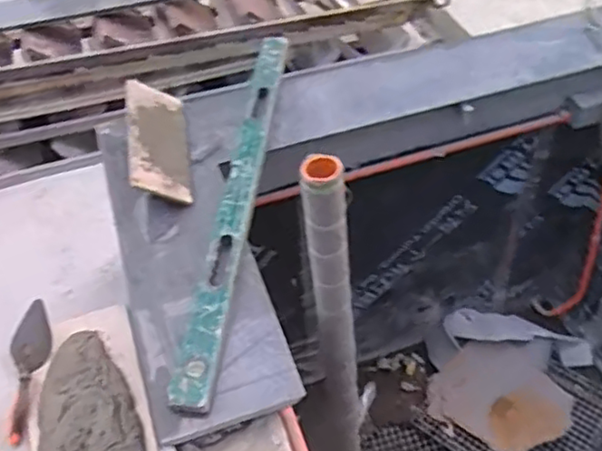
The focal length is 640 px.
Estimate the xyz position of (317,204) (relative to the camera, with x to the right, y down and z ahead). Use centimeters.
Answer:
(2.6, -3.4, 99.9)

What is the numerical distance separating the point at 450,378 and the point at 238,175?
1.288 metres

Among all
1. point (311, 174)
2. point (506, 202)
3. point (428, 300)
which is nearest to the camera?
point (311, 174)

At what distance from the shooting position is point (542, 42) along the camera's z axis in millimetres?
1597

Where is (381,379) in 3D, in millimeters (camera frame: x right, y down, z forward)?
(283, 545, 2234)

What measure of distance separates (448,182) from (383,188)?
0.209m

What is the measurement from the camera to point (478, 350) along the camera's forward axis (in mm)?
2240

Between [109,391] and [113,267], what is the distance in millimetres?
376

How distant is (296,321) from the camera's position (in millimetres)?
2006

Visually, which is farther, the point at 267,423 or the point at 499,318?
the point at 499,318

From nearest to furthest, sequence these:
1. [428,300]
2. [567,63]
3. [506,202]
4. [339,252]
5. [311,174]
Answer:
[311,174], [339,252], [567,63], [506,202], [428,300]

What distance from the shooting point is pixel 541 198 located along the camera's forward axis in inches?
77.00

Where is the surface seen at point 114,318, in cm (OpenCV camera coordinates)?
(-46.8, 23.3, 160.1)

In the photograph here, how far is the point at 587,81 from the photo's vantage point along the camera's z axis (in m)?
1.598

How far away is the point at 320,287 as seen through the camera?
1.179 meters

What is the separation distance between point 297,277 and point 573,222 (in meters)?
0.949

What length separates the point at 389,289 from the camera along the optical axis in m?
2.017

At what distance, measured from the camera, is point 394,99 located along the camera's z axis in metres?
1.450

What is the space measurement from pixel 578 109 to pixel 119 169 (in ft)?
3.785

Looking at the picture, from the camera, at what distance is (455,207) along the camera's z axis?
1840 mm

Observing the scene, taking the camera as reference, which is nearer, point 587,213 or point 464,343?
point 587,213

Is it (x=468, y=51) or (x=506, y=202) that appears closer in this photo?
(x=468, y=51)

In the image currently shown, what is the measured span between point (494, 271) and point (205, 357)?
1429 millimetres
